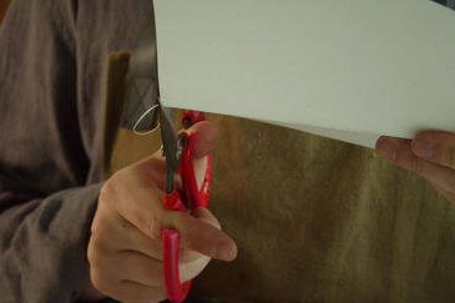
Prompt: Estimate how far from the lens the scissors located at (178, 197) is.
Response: 63.9cm

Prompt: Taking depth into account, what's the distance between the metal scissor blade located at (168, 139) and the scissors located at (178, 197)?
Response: 4.7cm

